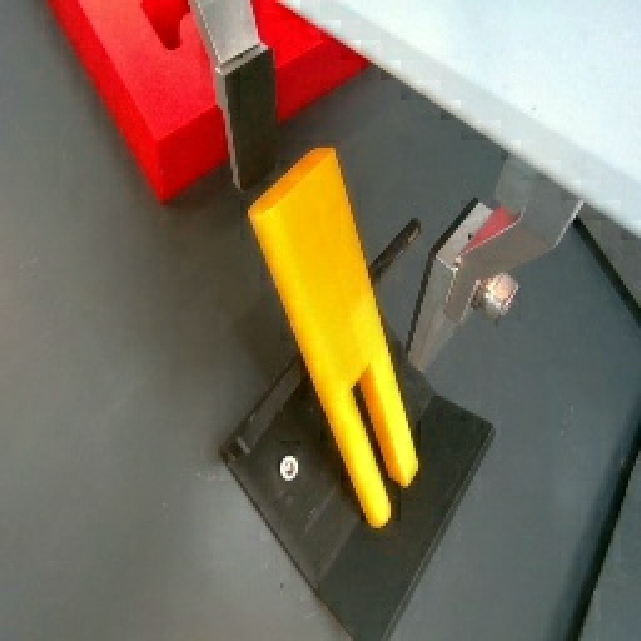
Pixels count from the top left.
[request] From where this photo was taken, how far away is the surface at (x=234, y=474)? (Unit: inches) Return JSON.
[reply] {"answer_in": 8.3}
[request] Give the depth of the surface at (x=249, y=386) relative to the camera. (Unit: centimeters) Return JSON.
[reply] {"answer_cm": 22.8}
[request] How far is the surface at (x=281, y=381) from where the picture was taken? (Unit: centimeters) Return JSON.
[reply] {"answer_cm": 17.2}
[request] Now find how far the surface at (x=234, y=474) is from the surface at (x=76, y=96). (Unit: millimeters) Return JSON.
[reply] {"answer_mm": 192}
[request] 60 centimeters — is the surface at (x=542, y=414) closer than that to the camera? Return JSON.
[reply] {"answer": true}
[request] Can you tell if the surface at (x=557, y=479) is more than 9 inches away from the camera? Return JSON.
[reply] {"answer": true}
